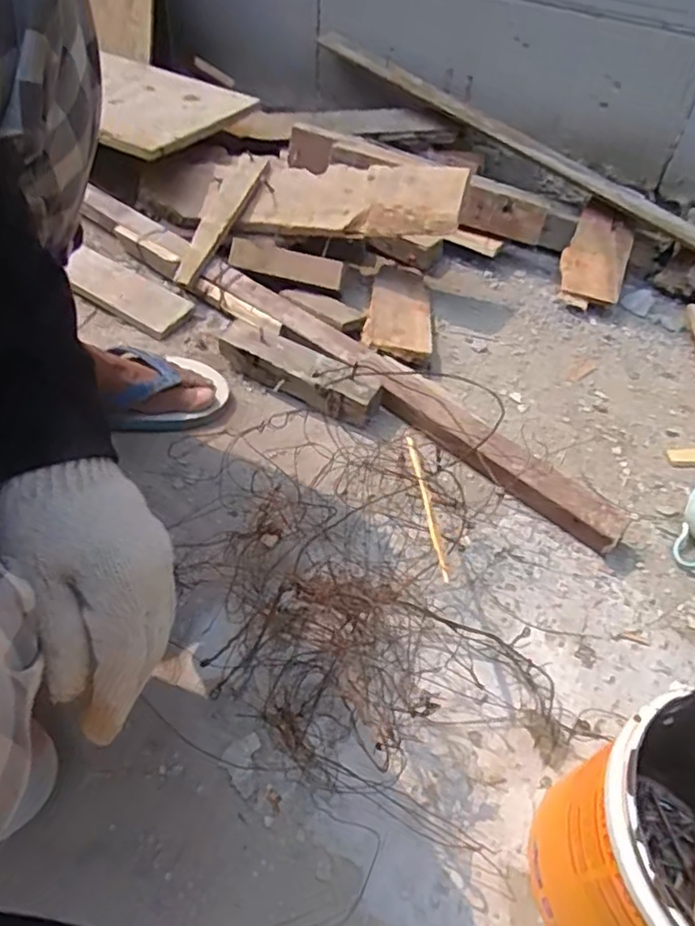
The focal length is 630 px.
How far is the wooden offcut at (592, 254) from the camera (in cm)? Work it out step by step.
Edge pixels: (608, 208), (582, 309)
Actual size ≈ 15.3 cm
Size in pixels = sqrt((608 - 582)^2 + (309 - 208)^2) = 104 px
Distance from the camera = focal length * actual size / size in pixels = 630 * 15.3 / 104 = 92.7 cm
